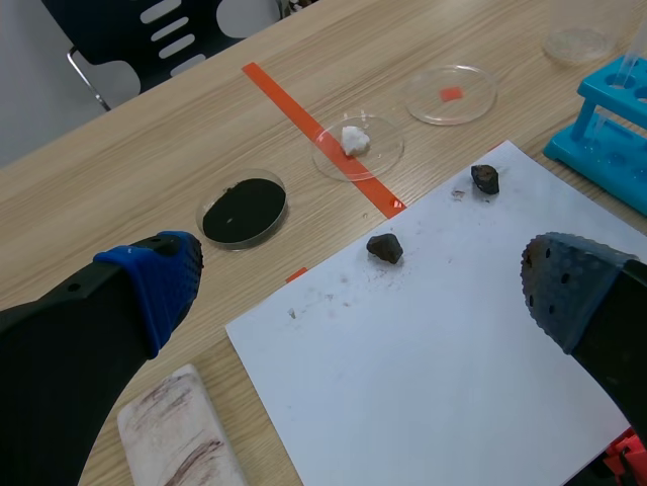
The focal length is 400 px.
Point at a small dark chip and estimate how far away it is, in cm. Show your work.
Position in the image: (385, 247)
Edge pixels: (370, 238), (401, 254)
Apparent size = √((401 - 370)² + (254 - 238)²) = 35 px
Actual size ≈ 2.8 cm
Depth = focal length × actual size / apparent size = 400 × 2.8 / 35 = 32.0 cm
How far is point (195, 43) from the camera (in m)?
1.115
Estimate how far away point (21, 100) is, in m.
0.909
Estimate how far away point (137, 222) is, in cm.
40.2
